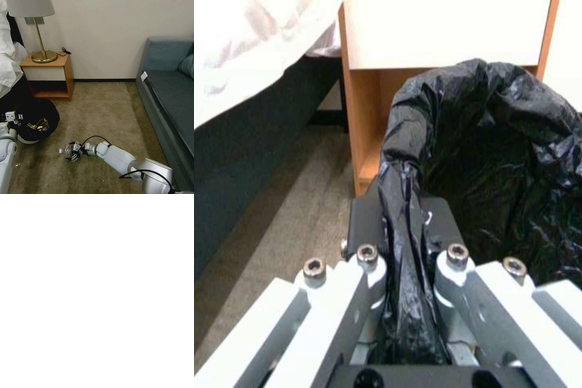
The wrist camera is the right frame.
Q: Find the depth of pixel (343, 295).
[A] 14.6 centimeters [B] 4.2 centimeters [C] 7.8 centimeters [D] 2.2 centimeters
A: [C]
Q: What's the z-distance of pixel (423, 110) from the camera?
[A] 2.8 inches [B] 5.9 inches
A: [B]
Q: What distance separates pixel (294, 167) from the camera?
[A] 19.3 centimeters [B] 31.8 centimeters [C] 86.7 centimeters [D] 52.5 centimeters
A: [C]
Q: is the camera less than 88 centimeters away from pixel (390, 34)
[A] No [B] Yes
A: [B]
